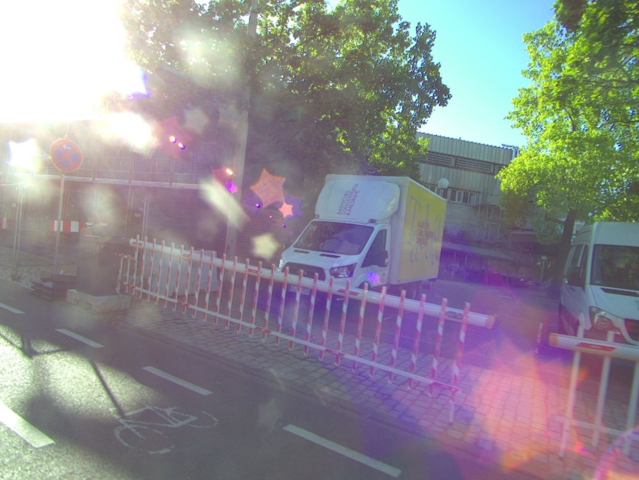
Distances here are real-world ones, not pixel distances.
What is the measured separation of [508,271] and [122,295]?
110ft

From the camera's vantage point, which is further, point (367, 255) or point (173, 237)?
point (173, 237)

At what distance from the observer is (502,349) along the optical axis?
744 cm

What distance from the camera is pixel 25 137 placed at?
74.9ft

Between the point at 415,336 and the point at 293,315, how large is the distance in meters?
2.57

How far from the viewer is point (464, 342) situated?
299 inches

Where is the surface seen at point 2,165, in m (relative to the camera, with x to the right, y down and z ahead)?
(-19.20, -4.31, 23.58)

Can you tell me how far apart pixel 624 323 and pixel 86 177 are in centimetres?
2235

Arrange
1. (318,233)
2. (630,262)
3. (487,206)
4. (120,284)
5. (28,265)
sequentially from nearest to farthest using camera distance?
(120,284) < (630,262) < (318,233) < (28,265) < (487,206)

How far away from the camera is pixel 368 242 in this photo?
8614 mm

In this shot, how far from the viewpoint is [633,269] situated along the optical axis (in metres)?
7.42

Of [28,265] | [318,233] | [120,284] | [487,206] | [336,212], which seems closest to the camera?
[120,284]

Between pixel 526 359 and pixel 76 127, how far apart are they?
21.8 metres

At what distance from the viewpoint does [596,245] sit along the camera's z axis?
7142mm

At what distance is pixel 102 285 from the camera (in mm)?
6855

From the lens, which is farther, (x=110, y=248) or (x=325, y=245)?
(x=325, y=245)

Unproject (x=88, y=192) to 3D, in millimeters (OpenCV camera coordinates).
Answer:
(-11984, -2382, 20255)

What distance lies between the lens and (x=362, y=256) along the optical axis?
8282 millimetres

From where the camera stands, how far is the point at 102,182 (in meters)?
18.1

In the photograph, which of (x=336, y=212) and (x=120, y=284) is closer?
(x=120, y=284)

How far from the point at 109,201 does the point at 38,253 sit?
5755mm

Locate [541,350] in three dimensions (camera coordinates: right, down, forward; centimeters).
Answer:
(436, 208, 778)

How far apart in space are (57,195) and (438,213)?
66.1ft
